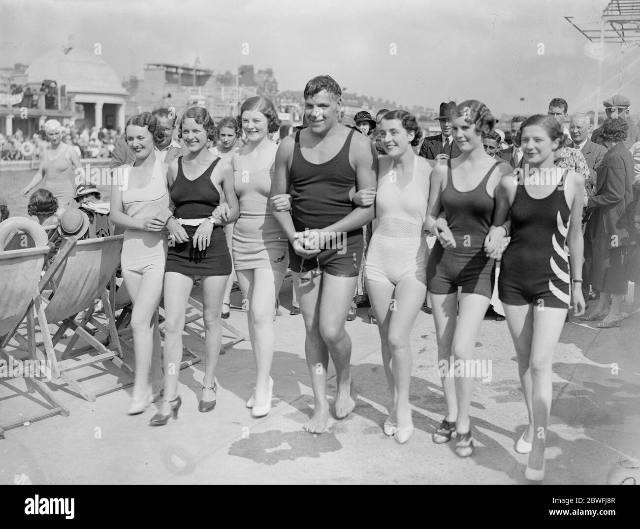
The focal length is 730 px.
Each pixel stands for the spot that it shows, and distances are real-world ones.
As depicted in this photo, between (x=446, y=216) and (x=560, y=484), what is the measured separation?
150 cm

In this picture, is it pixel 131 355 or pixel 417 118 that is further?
pixel 131 355

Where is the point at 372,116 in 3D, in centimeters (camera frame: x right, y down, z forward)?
(59, -166, 817)

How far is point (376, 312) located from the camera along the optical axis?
13.9ft

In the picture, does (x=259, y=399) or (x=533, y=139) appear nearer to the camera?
(x=533, y=139)

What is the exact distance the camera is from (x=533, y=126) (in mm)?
3686

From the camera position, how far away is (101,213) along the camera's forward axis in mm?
6328

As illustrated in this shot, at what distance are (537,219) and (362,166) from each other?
3.40 feet

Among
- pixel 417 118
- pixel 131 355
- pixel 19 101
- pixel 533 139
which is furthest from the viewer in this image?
pixel 19 101

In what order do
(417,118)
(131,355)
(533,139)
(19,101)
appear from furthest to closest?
1. (19,101)
2. (131,355)
3. (417,118)
4. (533,139)

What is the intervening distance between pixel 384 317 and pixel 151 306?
150cm

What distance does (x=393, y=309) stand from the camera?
417cm

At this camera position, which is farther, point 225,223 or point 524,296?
point 225,223

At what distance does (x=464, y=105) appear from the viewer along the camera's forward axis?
3.88 metres

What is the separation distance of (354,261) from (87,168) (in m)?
3.15

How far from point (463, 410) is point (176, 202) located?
2192 mm

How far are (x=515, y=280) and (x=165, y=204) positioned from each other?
2310 mm

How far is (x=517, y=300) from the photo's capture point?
377cm

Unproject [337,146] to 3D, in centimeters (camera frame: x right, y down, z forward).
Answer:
(10, -68, 421)

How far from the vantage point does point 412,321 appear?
4109mm

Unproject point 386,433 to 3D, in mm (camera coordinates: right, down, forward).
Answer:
(389, 988, 4242)

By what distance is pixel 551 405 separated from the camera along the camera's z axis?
462 centimetres
